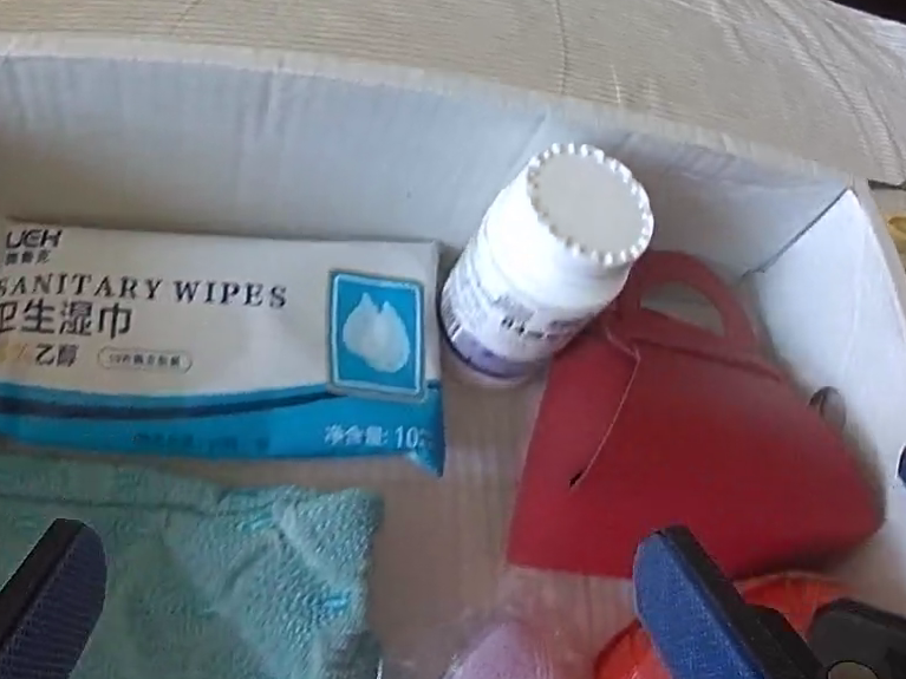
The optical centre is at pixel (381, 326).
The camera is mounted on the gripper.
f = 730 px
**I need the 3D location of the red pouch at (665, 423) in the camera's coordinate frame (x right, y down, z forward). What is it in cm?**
(8.8, 3.1, 20.2)

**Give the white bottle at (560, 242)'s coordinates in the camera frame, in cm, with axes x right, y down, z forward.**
(5.2, -2.1, 19.2)

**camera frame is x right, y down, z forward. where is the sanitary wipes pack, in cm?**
(-8.4, 0.6, 22.2)

